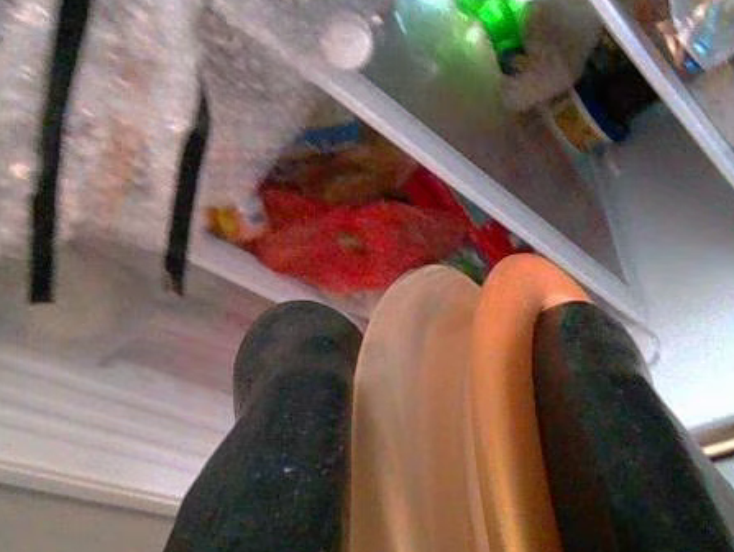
how far between the surface at (501, 406) and the paler tub at (472, 475)
A rough figure will do.
Answer: A string stretched from the surface at (501, 406) to the paler tub at (472, 475) would measure 9 mm.
camera to the paler tub at (472, 475) distance pls
A rough figure will do.
Answer: The paler tub at (472, 475) is at a depth of 70 mm.
Looking at this photo, what's the depth of the surface at (417, 127)? A rough figure will do.
Answer: The surface at (417, 127) sits 461 mm from the camera.
Is the surface at (701, 367) or is the surface at (501, 406) the farther one from the camera?
Answer: As for the surface at (701, 367) and the surface at (501, 406), the farther away is the surface at (701, 367).
In this image, is the surface at (284, 268) over 400 mm away from the camera?
Answer: yes
Determine whether the surface at (713, 419) is positioned at a distance of less than 440 mm from the camera.
Answer: no
the depth at the surface at (325, 214)? A rough figure will do.
Answer: From the lens, the surface at (325, 214) is about 635 mm away.
What is the distance between the camera and the surface at (536, 43)? A rough figure will do.
Answer: Relative to the camera, the surface at (536, 43) sits at a depth of 681 mm.
